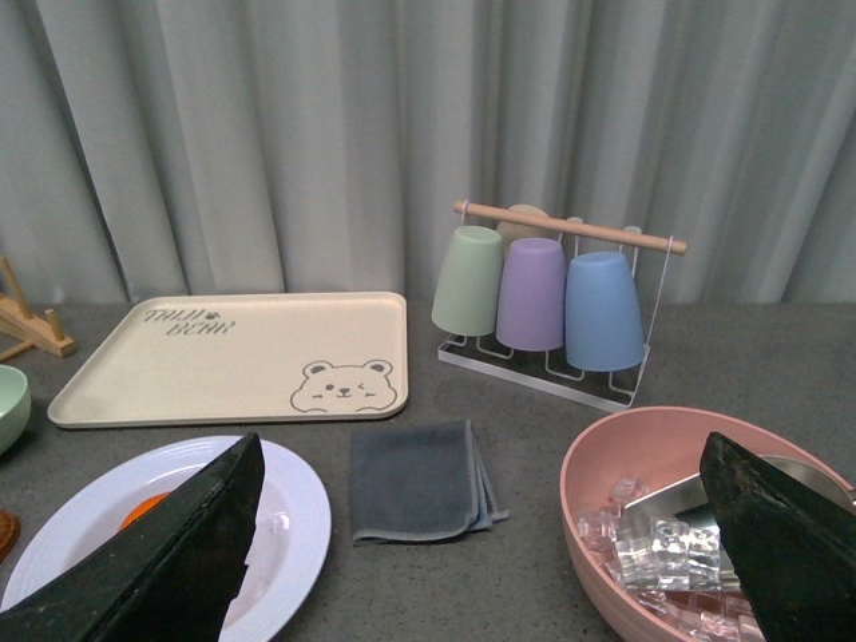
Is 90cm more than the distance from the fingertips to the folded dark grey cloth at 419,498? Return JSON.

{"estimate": true}

